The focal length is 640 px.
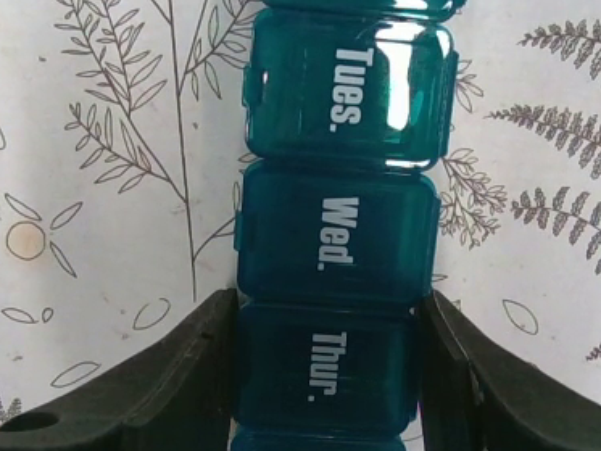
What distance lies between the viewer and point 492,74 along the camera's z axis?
0.143 meters

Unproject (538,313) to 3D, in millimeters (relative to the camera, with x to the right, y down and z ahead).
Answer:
(60, 22, 155)

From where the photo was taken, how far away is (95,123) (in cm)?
14.5

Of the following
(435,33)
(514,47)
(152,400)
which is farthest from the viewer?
(514,47)

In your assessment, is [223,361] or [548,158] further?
[548,158]

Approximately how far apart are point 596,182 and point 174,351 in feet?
0.348

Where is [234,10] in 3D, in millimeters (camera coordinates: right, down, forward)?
(-14, -47, 140)

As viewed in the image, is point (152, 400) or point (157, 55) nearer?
point (152, 400)

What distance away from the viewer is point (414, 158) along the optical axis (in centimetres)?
12.3

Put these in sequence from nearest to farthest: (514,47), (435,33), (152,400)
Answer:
1. (152,400)
2. (435,33)
3. (514,47)

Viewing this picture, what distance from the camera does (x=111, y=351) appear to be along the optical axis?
15.7cm

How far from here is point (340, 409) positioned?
133mm

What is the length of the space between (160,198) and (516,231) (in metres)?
0.085

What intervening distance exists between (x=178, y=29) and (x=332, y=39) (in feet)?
0.135

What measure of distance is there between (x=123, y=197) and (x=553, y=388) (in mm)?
102

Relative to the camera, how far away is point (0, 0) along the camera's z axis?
14.0 centimetres

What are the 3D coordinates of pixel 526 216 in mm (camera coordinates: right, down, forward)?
(54, -2, 150)

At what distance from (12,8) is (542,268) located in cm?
13.6

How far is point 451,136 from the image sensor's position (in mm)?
146

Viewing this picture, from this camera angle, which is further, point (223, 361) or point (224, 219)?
point (224, 219)

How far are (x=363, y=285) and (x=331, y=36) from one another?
0.161 feet

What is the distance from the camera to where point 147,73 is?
143 millimetres

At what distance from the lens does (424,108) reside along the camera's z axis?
0.121 m
